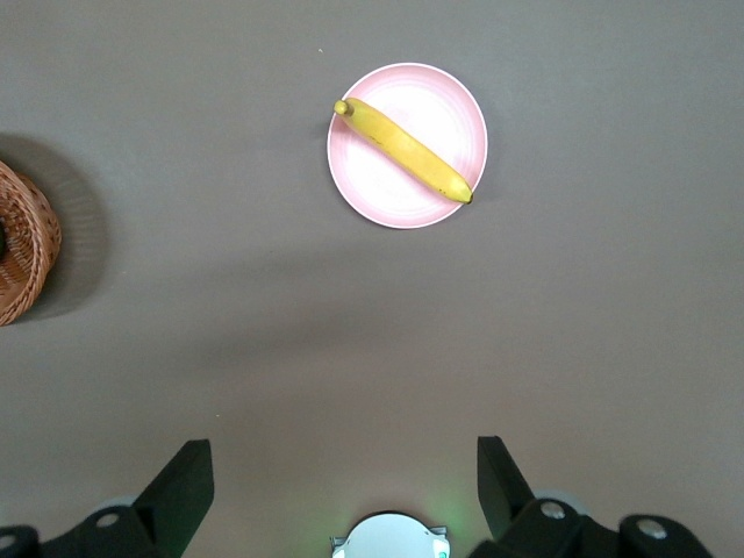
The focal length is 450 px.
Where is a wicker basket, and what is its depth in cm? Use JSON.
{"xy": [29, 223], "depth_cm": 53.4}
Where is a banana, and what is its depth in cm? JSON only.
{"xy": [363, 116], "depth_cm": 52.5}
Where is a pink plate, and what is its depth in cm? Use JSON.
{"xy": [420, 95], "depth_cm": 55.3}
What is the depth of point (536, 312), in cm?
62.5
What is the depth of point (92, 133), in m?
0.57
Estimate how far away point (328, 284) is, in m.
0.62
